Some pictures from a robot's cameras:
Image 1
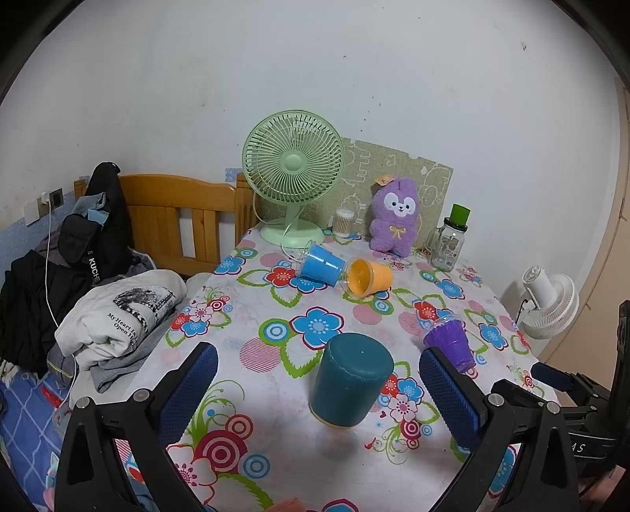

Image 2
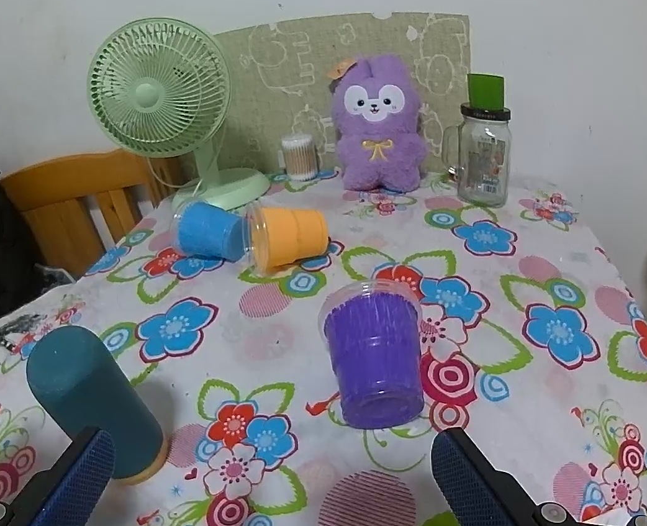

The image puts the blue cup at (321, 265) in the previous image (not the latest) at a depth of 44.8 cm.
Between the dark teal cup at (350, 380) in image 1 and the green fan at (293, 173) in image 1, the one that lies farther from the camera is the green fan.
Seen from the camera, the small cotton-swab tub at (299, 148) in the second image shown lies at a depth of 63.2 cm.
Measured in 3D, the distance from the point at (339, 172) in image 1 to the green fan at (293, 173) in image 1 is 10.4 cm.
